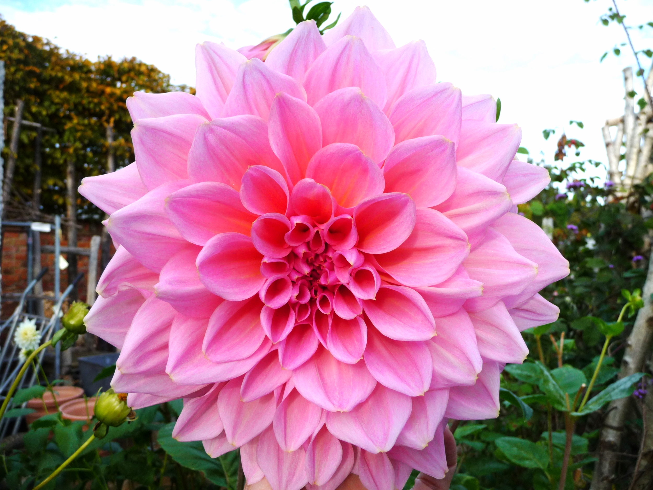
- Let's figure out how wide the flower stem at (595, 372) is. Use inches.
- 0.2 inches
- Need depth of the flower stem at (595, 372) from the camera. Use inches.
- 25.0 inches
